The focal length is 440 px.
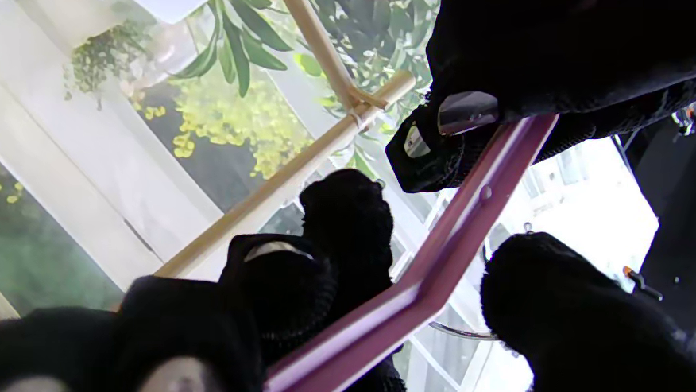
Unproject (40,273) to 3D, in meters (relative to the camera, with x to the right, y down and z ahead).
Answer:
(-0.266, 0.067, 0.334)

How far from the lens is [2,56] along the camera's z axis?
0.353 metres

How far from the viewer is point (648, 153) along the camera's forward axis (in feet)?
10.552

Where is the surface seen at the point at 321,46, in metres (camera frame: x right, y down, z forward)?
(-0.021, -0.107, 0.322)

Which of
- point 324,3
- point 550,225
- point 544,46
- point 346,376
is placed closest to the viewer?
point 346,376

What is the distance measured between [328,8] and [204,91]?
0.759ft

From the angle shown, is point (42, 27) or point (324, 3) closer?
point (42, 27)

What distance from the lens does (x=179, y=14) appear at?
469mm

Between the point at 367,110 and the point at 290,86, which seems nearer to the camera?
the point at 367,110

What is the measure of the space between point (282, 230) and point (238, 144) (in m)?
0.110

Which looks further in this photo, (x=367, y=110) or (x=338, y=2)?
(x=338, y=2)

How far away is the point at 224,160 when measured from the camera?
0.471 m

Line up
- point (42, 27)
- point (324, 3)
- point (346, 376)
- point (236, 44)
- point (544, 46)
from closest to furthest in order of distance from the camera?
1. point (346, 376)
2. point (544, 46)
3. point (42, 27)
4. point (236, 44)
5. point (324, 3)

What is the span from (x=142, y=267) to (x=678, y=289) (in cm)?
284.0

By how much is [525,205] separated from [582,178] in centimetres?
16.8

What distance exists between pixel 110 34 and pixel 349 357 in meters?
0.455

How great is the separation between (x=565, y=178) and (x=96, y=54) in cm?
84.3

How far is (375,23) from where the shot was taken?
649mm

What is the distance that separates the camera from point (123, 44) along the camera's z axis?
0.423 meters

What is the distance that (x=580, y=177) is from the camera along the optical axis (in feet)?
3.069

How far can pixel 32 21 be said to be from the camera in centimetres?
37.3

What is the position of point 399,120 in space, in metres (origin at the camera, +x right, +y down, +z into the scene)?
(0.071, -0.110, 0.674)

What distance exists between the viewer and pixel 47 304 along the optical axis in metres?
0.332
